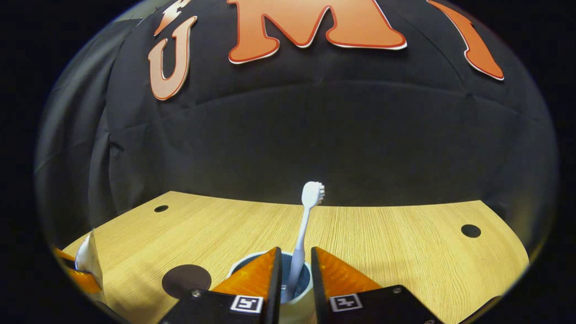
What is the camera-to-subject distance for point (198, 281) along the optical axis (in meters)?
0.198

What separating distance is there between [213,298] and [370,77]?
0.396 meters

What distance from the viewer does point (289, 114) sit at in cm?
36.9

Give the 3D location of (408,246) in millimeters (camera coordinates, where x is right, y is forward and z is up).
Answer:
(219, 241, -160)

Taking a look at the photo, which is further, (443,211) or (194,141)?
(194,141)

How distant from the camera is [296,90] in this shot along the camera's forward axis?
0.344m

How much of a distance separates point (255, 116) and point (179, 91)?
269 mm

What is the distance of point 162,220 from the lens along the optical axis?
0.405 metres

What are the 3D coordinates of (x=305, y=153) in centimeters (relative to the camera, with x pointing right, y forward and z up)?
(3.7, 39.5, 2.1)

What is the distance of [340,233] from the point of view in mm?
314

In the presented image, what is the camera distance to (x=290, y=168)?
421 millimetres

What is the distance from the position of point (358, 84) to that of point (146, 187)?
0.833m

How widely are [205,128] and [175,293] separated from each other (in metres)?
0.433

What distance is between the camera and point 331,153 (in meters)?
0.378

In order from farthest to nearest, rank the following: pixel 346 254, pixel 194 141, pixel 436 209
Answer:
pixel 194 141
pixel 436 209
pixel 346 254

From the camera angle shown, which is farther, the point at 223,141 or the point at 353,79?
the point at 223,141

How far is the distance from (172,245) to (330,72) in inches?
20.09

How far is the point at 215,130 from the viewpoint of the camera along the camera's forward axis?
1.445 feet

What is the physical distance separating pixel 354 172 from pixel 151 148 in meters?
0.705

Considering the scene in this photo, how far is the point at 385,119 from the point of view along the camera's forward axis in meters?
0.314

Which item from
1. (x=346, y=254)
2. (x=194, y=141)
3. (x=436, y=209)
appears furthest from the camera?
(x=194, y=141)

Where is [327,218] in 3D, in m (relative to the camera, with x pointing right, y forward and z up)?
(0.087, 0.371, -0.137)
